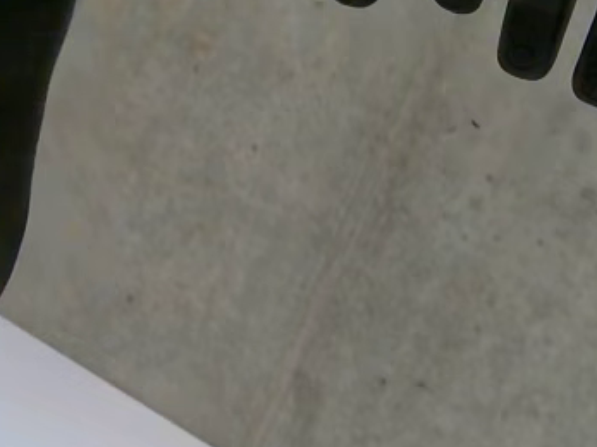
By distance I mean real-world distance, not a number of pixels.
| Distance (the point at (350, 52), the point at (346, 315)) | 27.7 cm |
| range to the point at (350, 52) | 72.1 cm |
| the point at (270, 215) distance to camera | 73.7 cm |
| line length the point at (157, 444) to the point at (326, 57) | 43.9 cm |
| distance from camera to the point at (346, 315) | 69.6 cm |
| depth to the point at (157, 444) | 68.7 cm |
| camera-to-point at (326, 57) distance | 73.0 cm |
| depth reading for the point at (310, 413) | 70.1 cm |
